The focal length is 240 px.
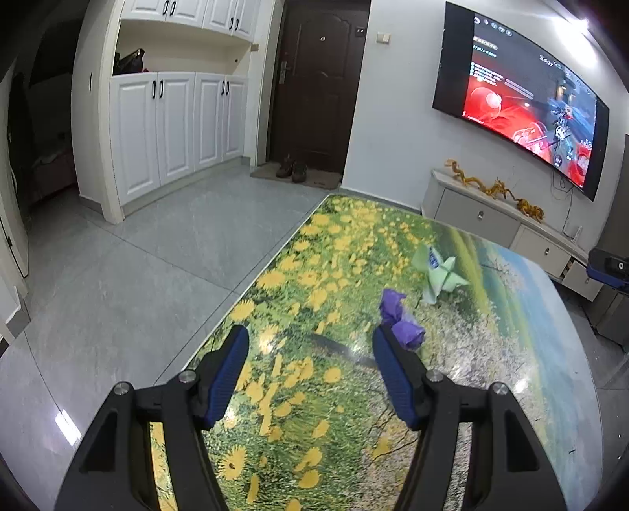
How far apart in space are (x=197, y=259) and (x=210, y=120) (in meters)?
1.331

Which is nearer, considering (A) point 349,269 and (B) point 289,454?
(B) point 289,454

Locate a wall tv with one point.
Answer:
(523,106)

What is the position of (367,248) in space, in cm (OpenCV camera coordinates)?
(8.2, -2.4, 34.7)

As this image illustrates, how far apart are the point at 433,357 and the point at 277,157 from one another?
2504mm

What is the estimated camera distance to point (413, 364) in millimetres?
80

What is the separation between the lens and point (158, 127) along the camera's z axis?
3.790ft

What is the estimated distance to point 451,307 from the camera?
0.855ft

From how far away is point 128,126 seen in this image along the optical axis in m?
0.938

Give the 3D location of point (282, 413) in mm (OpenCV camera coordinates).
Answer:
(-21, 109, 151)

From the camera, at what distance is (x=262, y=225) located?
4.218 feet

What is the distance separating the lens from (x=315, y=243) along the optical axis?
1.115 ft

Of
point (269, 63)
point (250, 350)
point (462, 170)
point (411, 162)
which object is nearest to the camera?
point (250, 350)

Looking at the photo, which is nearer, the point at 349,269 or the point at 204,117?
the point at 349,269

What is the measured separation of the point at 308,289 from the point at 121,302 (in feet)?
2.836

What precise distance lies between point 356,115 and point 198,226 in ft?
3.997

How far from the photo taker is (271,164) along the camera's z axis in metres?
2.319

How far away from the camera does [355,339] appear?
215 millimetres
